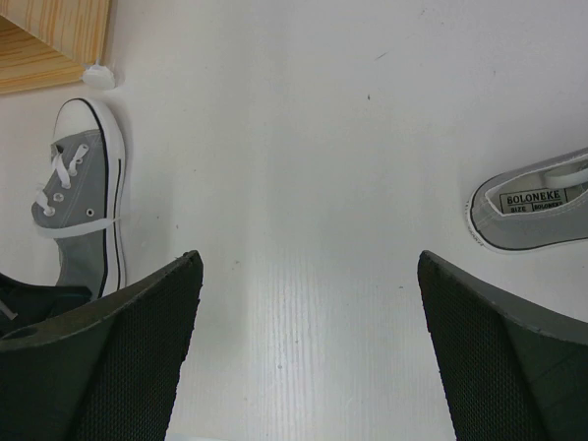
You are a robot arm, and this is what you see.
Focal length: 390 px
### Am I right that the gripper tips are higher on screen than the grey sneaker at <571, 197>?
No

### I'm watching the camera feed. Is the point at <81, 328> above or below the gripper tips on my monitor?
Below

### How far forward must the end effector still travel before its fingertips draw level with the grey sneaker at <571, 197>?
0.107 m

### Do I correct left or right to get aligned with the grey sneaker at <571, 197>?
Right

